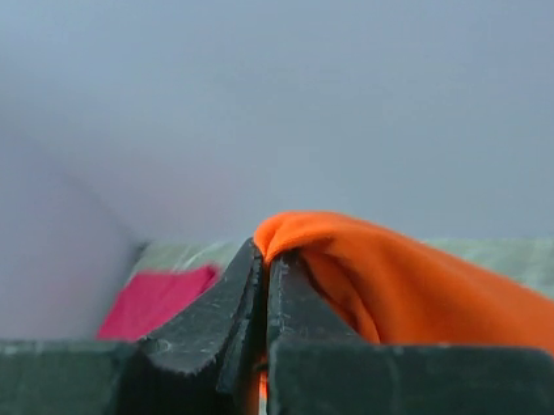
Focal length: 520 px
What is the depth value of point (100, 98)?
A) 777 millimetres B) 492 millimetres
A)
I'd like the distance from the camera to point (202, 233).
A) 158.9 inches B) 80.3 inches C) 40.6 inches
C)
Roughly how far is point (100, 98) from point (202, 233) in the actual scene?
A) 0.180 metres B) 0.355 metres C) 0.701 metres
B)
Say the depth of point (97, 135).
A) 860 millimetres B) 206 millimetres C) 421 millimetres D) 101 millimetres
A)
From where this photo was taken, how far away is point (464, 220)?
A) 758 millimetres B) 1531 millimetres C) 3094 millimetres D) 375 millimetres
A)
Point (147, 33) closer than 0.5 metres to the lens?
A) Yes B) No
B)
